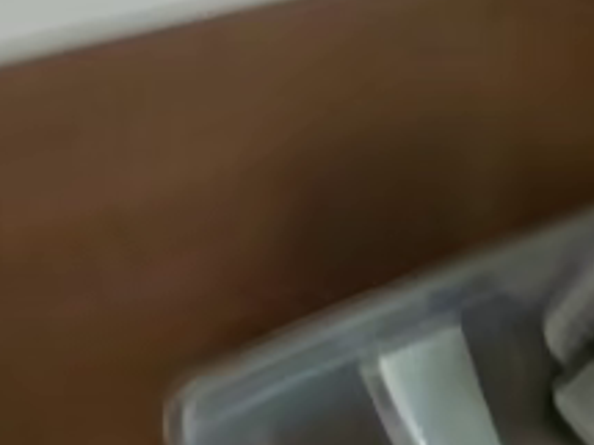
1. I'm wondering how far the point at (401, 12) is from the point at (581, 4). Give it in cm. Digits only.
17.1
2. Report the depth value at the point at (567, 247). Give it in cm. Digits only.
48.5
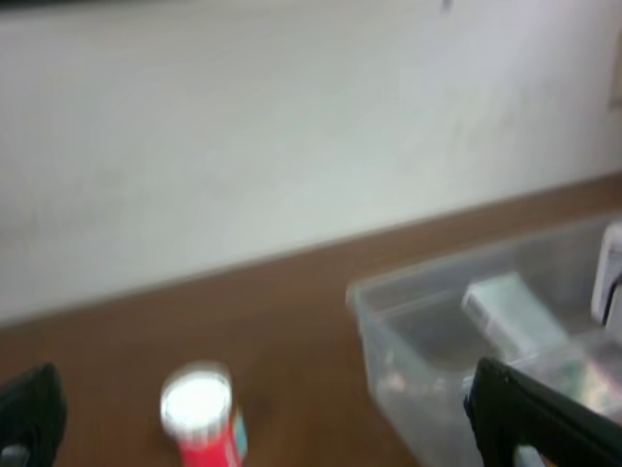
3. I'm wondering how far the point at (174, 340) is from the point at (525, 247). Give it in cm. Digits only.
38.1
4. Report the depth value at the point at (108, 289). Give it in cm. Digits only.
59.5
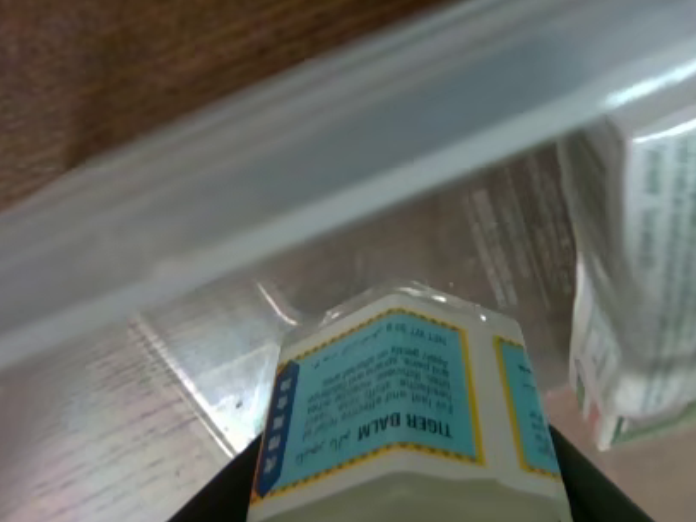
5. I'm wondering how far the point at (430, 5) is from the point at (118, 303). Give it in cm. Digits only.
10.4
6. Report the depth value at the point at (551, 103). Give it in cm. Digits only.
12.3
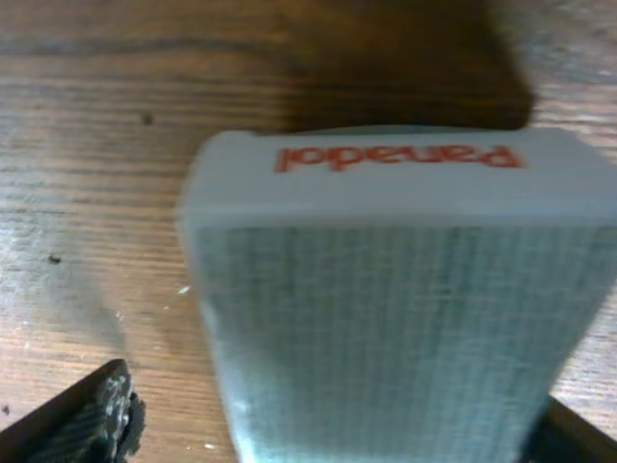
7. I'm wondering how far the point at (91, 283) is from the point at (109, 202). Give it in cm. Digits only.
2.3
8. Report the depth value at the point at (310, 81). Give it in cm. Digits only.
6.5
